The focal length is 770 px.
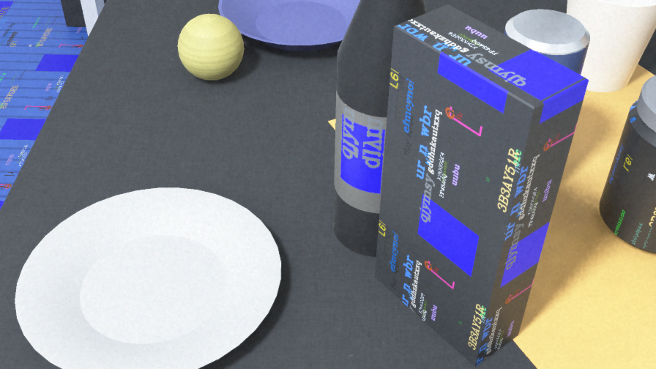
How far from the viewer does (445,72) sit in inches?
14.37

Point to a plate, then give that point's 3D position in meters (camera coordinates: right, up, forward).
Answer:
[291,21], at (-0.035, 0.159, 0.751)

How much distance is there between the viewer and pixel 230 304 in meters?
0.473

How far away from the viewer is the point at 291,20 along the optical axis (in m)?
0.752

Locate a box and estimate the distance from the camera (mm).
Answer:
(470, 174), 381 mm

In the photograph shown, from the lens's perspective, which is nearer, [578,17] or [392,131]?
[392,131]

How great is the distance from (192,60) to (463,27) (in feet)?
1.052

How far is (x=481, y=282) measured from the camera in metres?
0.410

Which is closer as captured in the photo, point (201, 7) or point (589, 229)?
point (589, 229)

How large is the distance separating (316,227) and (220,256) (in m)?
0.072

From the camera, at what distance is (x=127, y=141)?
0.609m

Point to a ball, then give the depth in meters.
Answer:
(211, 47), 0.637 meters

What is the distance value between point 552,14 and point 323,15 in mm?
309

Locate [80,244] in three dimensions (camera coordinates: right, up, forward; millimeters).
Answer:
(-164, -39, 507)

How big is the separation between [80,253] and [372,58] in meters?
0.233

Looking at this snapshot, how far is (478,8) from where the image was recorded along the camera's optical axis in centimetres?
78.5

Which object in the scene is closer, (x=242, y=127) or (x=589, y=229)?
(x=589, y=229)

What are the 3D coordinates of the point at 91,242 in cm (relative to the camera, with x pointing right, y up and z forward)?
(-15.7, -3.9, 51.0)

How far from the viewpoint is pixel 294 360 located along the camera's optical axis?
45.2cm

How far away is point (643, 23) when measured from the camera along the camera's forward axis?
61.6cm
